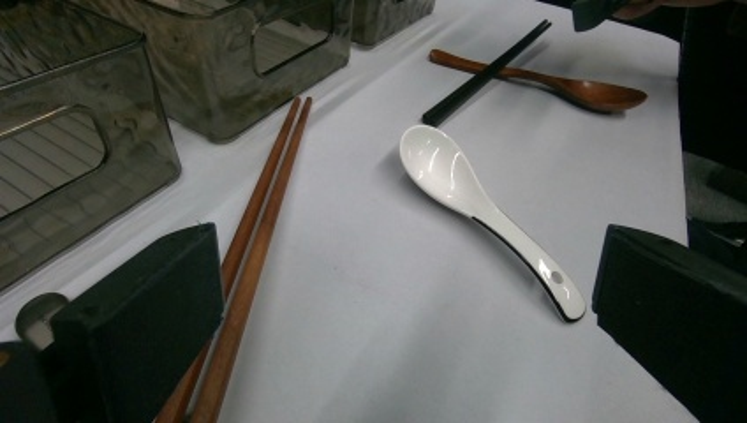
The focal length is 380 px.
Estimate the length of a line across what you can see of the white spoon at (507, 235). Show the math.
Real size ≈ 13.2 cm
Endpoints: (406, 133), (584, 312)
Apparent size = √((584 - 406)² + (312 - 133)²) = 252 px
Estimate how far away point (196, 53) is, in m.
0.194
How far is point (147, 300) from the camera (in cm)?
6.1
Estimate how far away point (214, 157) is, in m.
0.227
